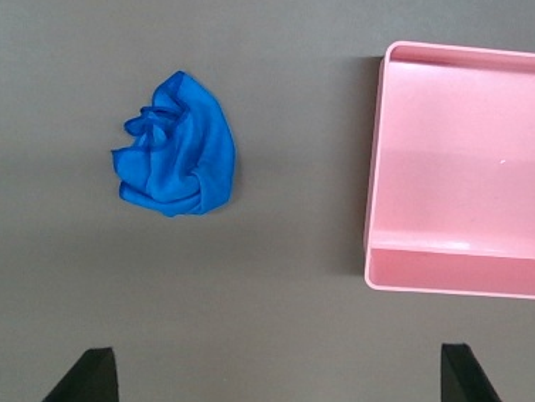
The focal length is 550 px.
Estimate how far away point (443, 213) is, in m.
0.638
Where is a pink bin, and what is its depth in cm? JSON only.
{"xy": [534, 175], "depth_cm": 63.3}
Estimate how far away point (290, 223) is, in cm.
64.0
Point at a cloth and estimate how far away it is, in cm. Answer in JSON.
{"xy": [178, 166], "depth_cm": 58.1}
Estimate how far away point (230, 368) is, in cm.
66.5
